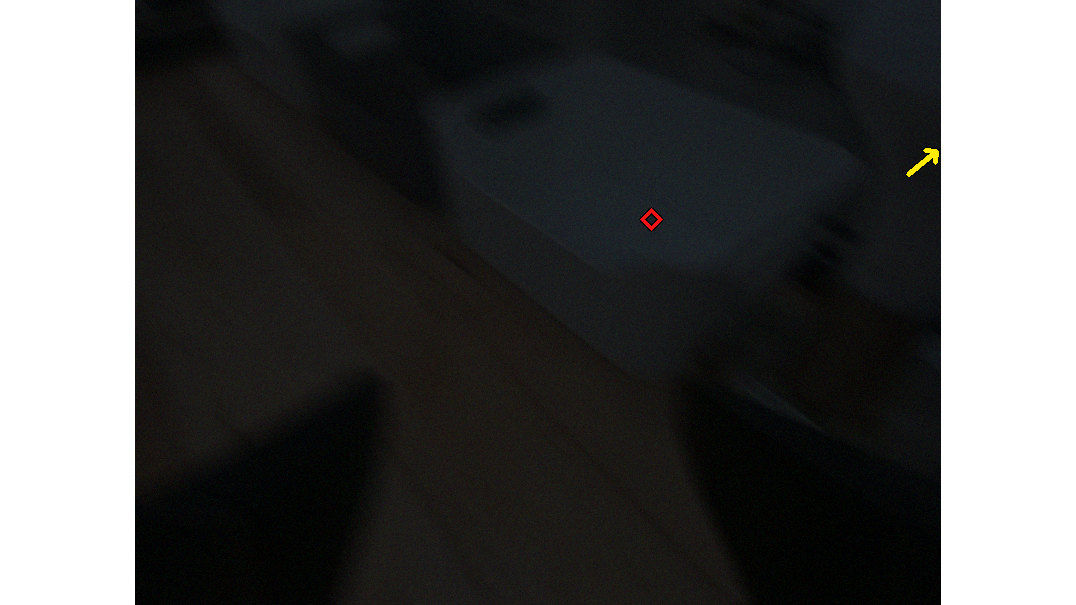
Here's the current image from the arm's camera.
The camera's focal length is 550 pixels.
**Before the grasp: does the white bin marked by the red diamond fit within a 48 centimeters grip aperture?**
yes

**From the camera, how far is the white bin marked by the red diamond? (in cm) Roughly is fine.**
Roughly 36 centimeters from the viewpoint.

